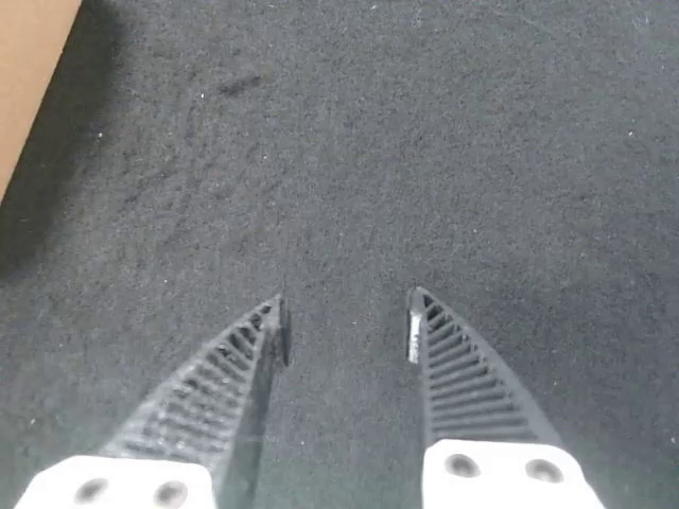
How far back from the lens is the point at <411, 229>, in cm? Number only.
19.4
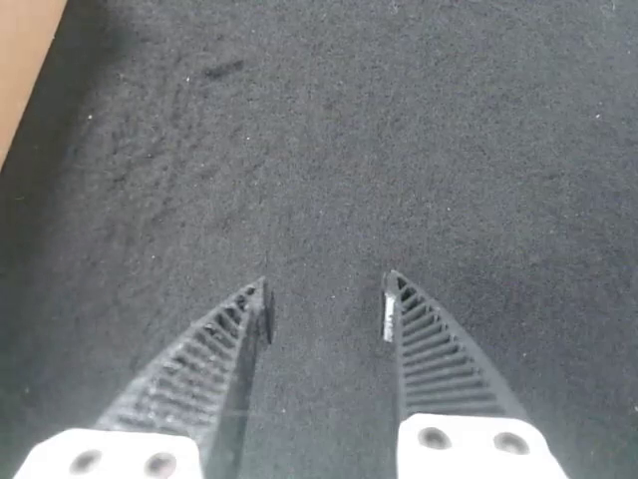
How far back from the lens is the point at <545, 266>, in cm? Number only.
18.1
